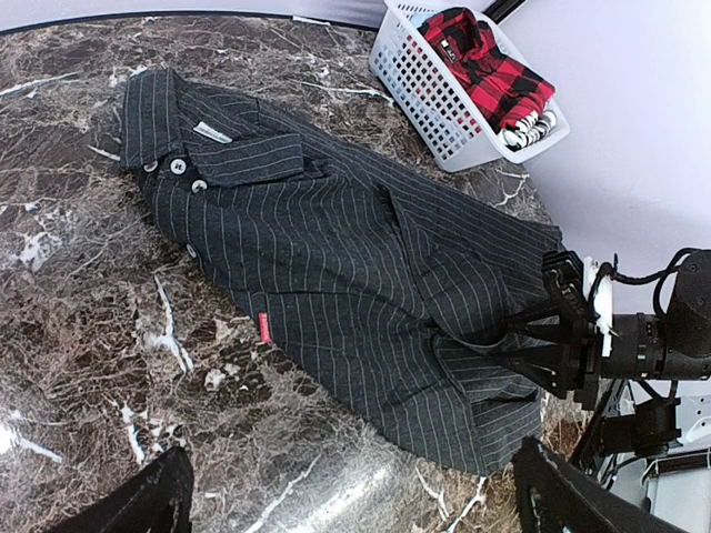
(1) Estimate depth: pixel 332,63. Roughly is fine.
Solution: approx. 43 centimetres
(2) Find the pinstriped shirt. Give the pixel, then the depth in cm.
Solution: 332,257, 27 centimetres
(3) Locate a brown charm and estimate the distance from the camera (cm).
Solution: no brown charm in view
